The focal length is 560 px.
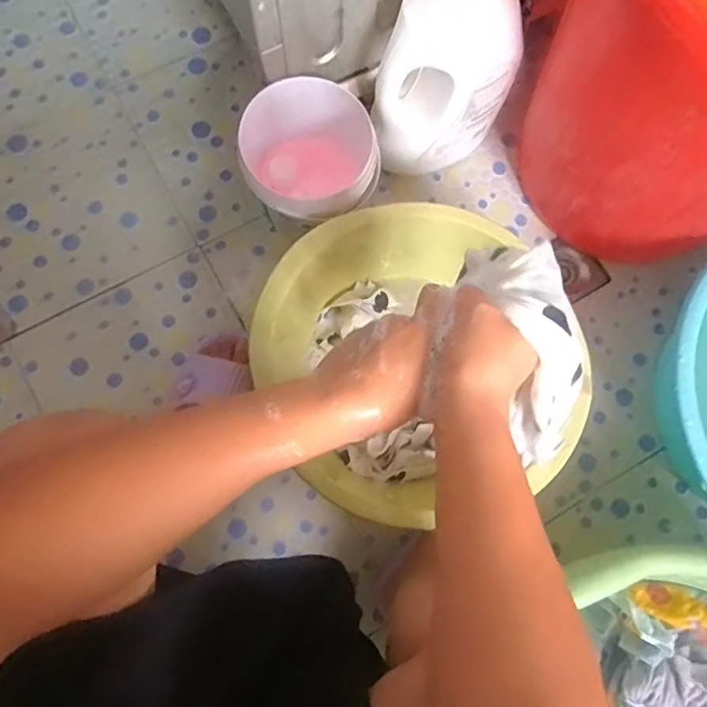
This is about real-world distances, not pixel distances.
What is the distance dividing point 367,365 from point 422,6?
1.583 feet

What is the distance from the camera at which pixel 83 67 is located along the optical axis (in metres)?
0.894

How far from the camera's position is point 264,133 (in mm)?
751

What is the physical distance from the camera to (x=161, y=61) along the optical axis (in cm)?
89.0

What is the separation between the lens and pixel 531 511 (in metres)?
0.299

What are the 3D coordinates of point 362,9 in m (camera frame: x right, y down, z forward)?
(0.012, -0.418, 0.671)

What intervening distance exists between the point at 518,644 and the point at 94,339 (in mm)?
730

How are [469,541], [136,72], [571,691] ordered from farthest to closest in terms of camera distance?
[136,72], [469,541], [571,691]

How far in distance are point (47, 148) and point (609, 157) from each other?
0.812m

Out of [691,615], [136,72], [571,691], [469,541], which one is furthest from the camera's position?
[136,72]

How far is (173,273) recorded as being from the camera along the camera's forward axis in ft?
2.732

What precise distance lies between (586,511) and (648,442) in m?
0.141

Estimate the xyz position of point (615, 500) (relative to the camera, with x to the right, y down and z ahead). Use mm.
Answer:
(375, 209, 786)

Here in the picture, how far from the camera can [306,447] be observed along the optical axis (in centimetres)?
33.8

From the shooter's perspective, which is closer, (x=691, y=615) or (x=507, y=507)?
(x=507, y=507)

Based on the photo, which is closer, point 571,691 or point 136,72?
point 571,691

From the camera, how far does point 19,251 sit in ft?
2.751

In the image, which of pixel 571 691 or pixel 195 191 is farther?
pixel 195 191

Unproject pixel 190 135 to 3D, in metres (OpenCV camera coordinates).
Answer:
(-0.254, -0.340, 0.871)

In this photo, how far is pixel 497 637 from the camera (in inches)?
10.54

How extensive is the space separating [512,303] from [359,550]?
534 millimetres

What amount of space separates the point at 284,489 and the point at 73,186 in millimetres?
563

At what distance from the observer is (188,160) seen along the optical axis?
34.10 inches
